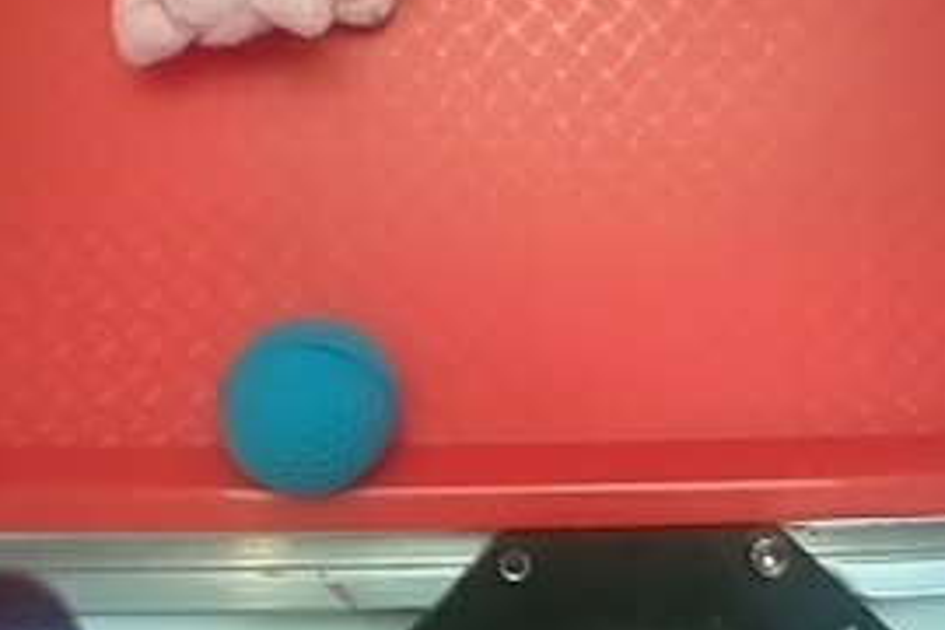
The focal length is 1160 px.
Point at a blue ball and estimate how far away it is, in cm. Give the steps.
Position in the image: (309, 397)
Edge pixels: (222, 409), (397, 409)
Apparent size = 397 - 222 = 175 px
Real size: about 3.9 cm
Distance = focal length * real size / apparent size = 1160 * 3.9 / 175 = 25.9 cm
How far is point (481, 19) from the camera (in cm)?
28.5
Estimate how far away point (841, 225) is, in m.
0.286
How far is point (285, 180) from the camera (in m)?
0.282
